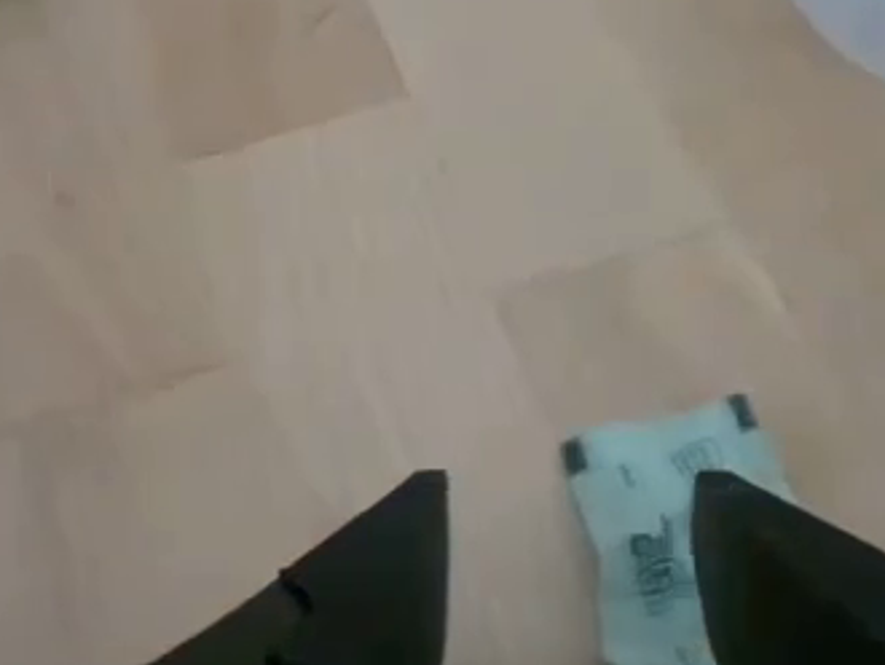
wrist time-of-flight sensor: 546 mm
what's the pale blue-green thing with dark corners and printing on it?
It's a small printed packet.
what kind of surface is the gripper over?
It's a light wooden surface made of joined pieces.
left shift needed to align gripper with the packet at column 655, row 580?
nope
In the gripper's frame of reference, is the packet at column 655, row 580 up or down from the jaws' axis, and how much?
19 millimetres down in the wrist view.
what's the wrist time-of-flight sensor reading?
546 mm
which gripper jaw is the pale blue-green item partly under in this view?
the right jaw
